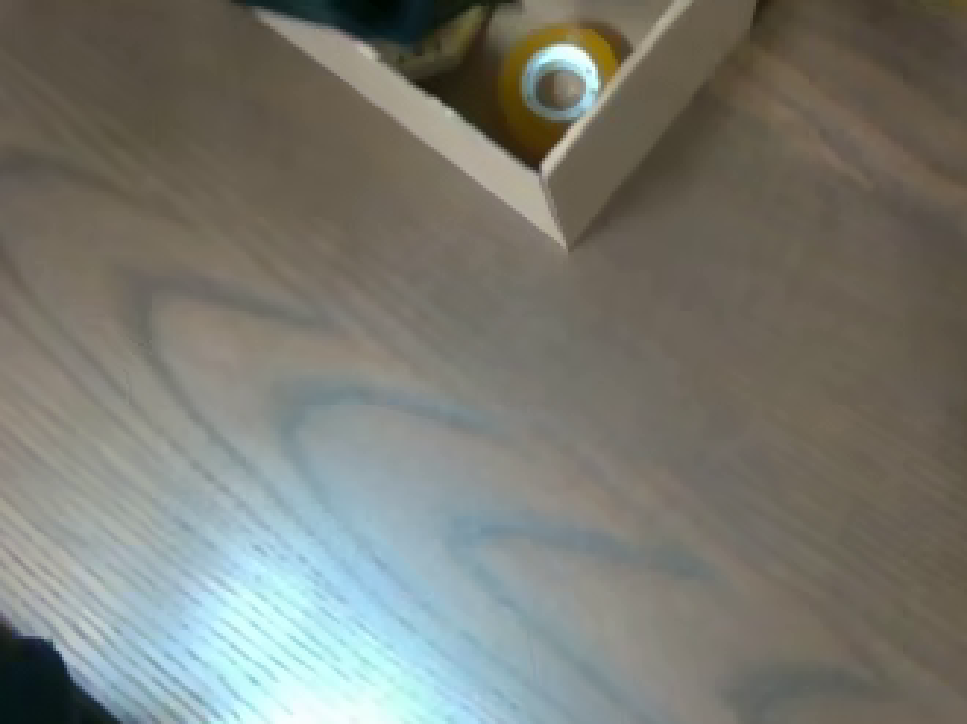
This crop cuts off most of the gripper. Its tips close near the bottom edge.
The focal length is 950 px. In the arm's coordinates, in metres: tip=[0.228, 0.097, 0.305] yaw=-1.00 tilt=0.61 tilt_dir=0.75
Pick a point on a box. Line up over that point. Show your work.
Box: pixel (681, 7)
Where the gripper would land: (616, 576)
Gap right in the image ≈ 0.029 m
Gap up in the image ≈ 0.200 m
Image right, in the arm's axes = (cos(yaw), sin(yaw)) = (cos(-1.00), sin(-1.00)) = (0.540, -0.841)
Image up, in the arm's axes = (-sin(yaw), cos(yaw)) = (0.841, 0.540)
Move = gap right × image right + gap up × image up = 0.029 × (0.540, -0.841) + 0.200 × (0.841, 0.540) = (0.184, 0.084) m
Target = tip + move = (0.228, 0.097) + (0.184, 0.084) = (0.412, 0.181) m
Distance to move = √(0.184² + 0.084²) = 0.202 m
Lined up to begin with (within 0.02 m)? 0.202 ≥ 0.02, so no
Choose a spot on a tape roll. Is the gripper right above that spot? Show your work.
Tape roll: pixel (564, 63)
Where the gripper would land: (616, 576)
Gap right in the image ≈ -0.019 m
Gap up in the image ≈ 0.222 m
Image right, in the arm's axes = (cos(yaw), sin(yaw)) = (cos(-1.00), sin(-1.00)) = (0.540, -0.841)
Image up, in the arm's axes = (-sin(yaw), cos(yaw)) = (0.841, 0.540)
Move = gap right × image right + gap up × image up = -0.019 × (0.540, -0.841) + 0.222 × (0.841, 0.540) = (0.176, 0.136) m
Target = tip + move = (0.228, 0.097) + (0.176, 0.136) = (0.404, 0.233) m
Distance to move = √(0.176² + 0.136²) = 0.222 m
Lined up (within 0.02 m)? 0.222 ≥ 0.02, so no
